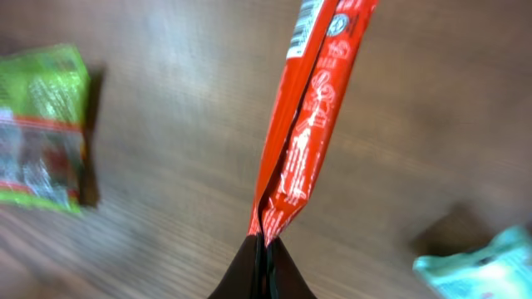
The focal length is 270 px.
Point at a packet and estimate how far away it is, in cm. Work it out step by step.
Pixel: (43, 74)
Edge pixels: (44, 49), (44, 208)
Apparent span = 208 - 49 = 159 px
Actual span ≈ 17.2 cm
Distance = focal length * actual span / apparent span = 270 * 17.2 / 159 = 29.2 cm
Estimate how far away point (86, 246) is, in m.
0.309
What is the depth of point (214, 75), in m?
0.269
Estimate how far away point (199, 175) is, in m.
0.276
